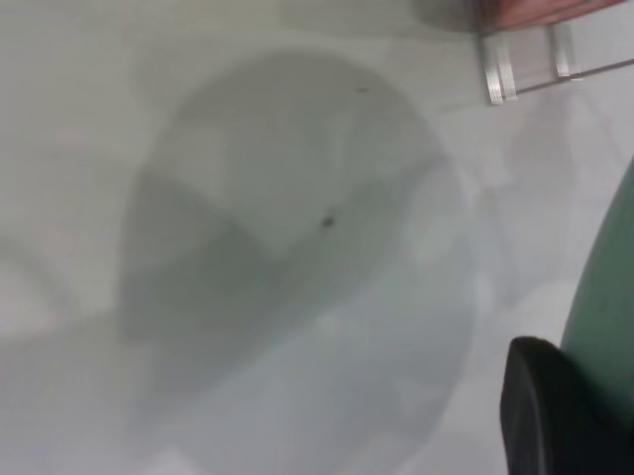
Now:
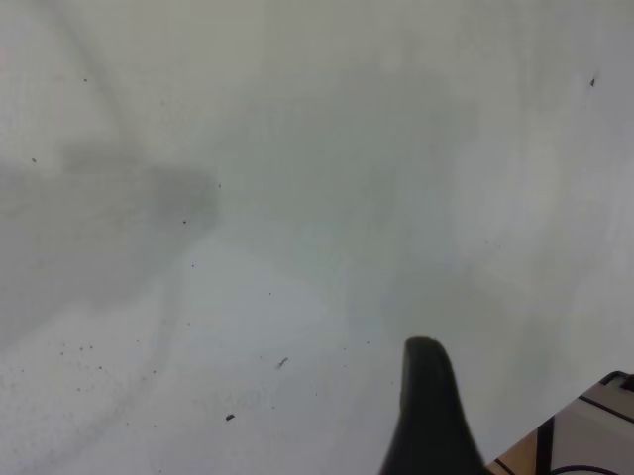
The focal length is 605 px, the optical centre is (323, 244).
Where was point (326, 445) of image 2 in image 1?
out of view
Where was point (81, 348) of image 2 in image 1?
out of view
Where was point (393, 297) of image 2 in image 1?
out of view
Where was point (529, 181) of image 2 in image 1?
[269, 368]
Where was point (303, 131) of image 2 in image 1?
out of view
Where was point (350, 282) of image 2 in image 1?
out of view
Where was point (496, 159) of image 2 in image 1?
[188, 364]
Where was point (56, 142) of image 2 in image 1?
out of view
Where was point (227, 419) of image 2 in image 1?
out of view
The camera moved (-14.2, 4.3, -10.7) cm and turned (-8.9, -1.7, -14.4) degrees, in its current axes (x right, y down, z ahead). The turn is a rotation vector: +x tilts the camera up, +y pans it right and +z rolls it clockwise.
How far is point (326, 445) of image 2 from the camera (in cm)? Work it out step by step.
In image 1: out of view, so can't triangulate
Depth ≈ 30.8 cm
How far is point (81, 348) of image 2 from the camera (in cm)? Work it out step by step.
In image 1: out of view, so can't triangulate
Depth ≈ 21.5 cm
